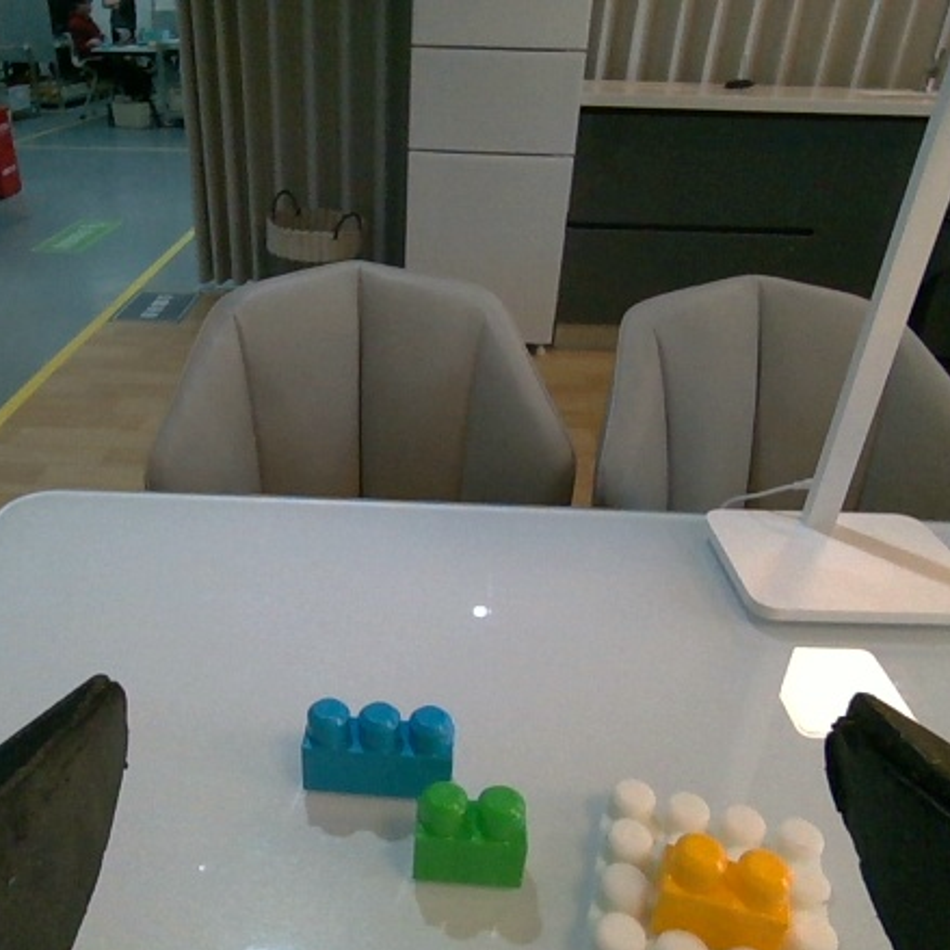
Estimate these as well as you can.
gripper pushed 30 cm where it points... still short of the yellow block at column 726, row 890? Write 1 for yes and 0 for no. 0
how far up or down should you move the gripper, in its own frame, to line up on the yellow block at column 726, row 890? 31.5 cm down
How far across, left or right, is the yellow block at column 726, row 890 from the jaws? 16.3 cm to the right
